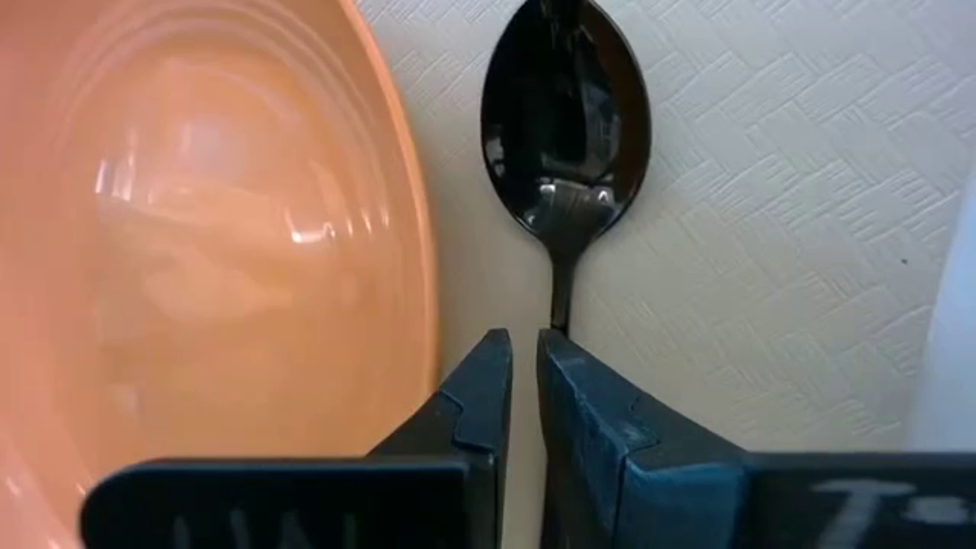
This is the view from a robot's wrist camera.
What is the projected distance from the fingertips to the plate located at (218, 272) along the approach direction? Approximately 6 cm.
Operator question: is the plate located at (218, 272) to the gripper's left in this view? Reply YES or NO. YES.
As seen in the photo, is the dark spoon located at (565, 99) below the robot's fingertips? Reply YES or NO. NO.
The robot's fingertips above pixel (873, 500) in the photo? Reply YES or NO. YES.
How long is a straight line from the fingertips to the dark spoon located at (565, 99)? Approximately 6 cm.
